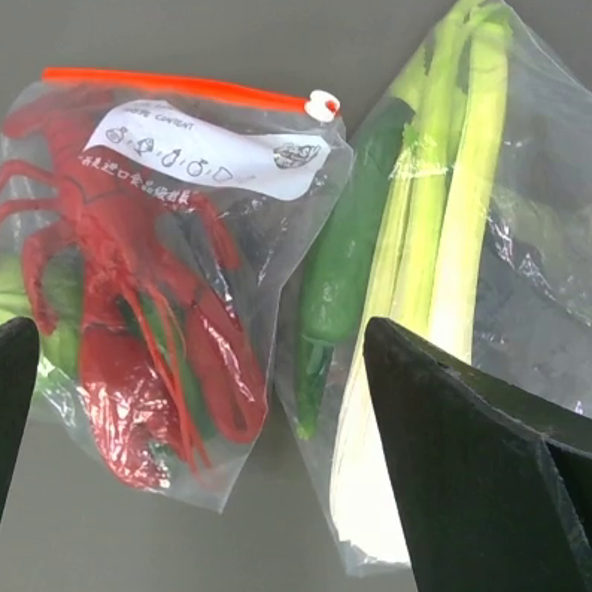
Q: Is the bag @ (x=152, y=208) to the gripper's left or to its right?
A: left
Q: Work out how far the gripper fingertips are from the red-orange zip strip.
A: 27.6 centimeters
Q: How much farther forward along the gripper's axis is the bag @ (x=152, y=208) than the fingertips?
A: 15.4 centimeters
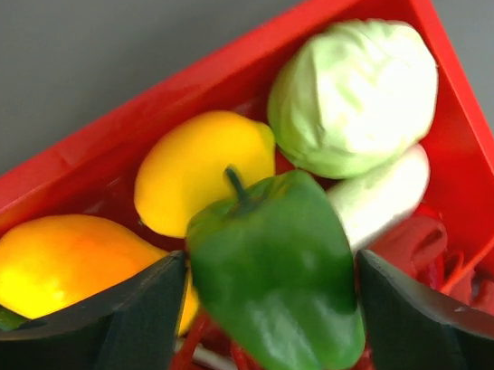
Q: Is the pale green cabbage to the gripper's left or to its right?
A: right
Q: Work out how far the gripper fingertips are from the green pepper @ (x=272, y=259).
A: 2.0 centimeters
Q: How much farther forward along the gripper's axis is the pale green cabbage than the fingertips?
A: 6.9 centimeters
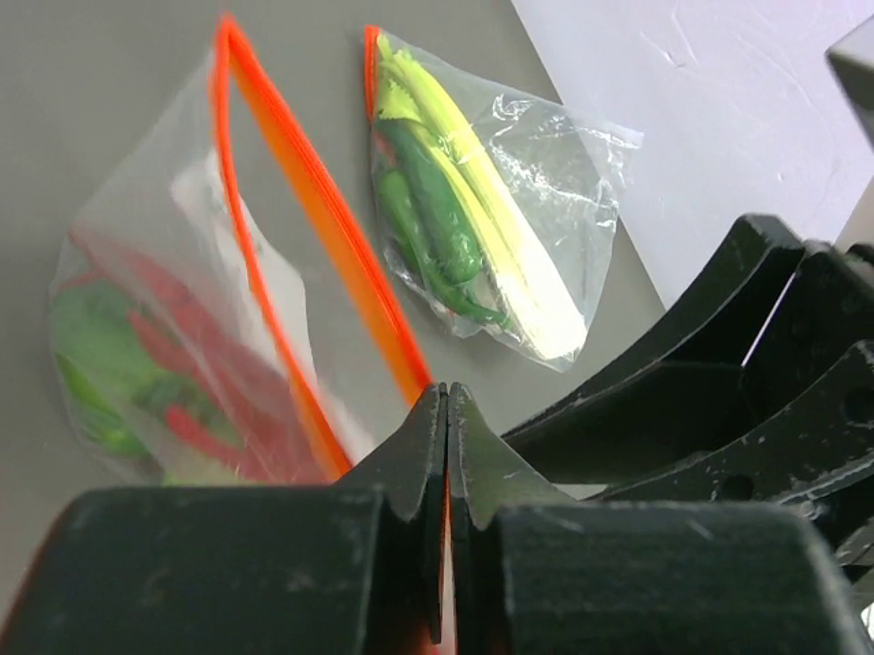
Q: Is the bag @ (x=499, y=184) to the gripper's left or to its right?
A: right
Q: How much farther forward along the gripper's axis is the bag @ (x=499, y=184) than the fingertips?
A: 29.4 centimeters
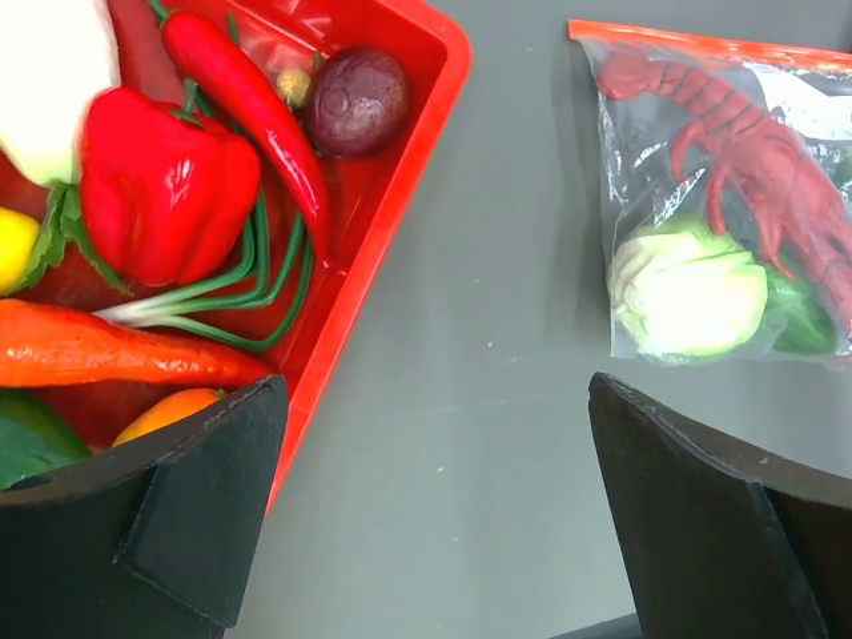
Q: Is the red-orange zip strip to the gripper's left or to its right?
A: right
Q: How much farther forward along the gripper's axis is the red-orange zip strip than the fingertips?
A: 34.4 centimeters
